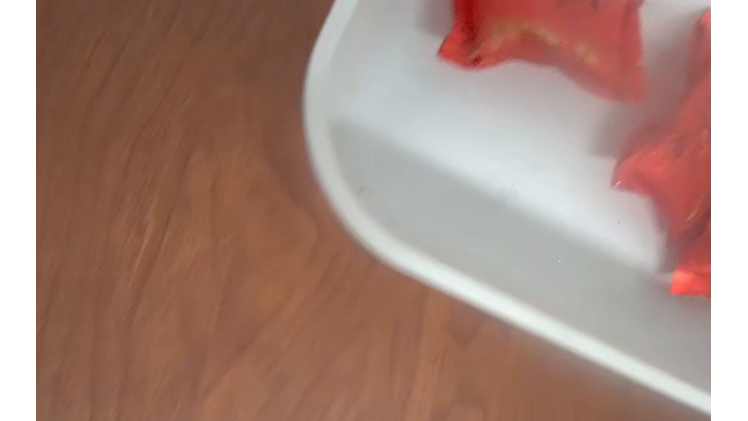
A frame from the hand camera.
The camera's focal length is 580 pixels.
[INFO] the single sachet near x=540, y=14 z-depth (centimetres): 21.3
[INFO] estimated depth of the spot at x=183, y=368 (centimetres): 23.4
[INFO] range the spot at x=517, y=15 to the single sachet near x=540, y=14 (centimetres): 0.9
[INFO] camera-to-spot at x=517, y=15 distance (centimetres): 21.3
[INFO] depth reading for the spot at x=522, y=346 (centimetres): 25.0
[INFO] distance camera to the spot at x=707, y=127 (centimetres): 22.6
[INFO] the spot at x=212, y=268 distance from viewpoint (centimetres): 23.6
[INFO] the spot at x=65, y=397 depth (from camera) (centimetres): 23.0
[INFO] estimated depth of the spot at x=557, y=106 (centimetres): 25.6
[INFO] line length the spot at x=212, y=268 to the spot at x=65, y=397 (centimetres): 5.7
